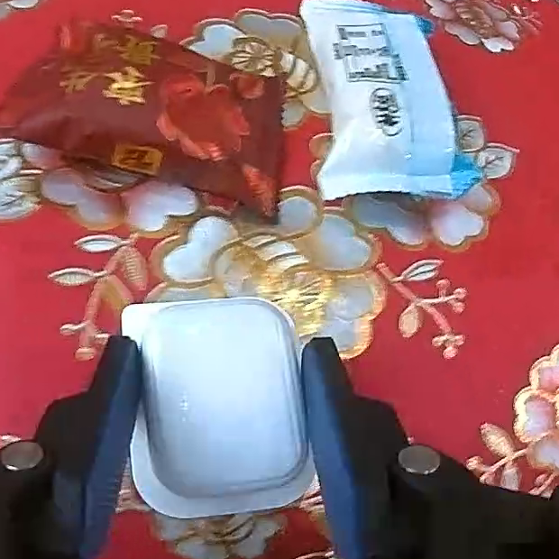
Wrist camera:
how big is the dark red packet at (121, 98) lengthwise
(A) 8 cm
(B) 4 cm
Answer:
A
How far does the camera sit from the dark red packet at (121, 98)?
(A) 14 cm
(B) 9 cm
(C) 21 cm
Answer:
A
